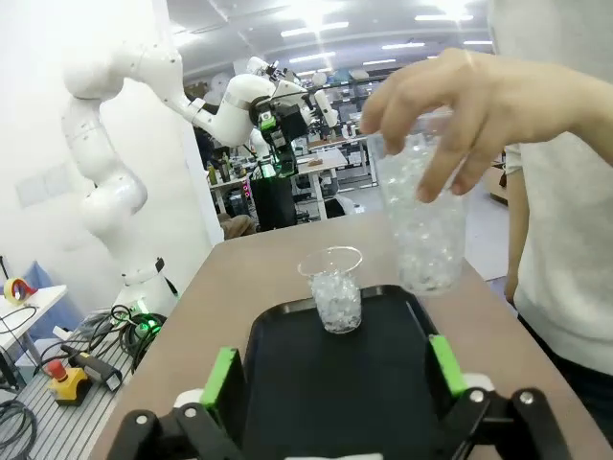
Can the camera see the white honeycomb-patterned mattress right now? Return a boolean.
false

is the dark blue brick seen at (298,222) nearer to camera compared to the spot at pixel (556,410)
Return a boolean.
not in view

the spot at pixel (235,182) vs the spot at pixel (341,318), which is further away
the spot at pixel (235,182)

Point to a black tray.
(288,403)

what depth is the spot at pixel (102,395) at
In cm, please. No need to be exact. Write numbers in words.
sixty-three centimetres

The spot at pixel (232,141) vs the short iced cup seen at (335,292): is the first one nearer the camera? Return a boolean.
false

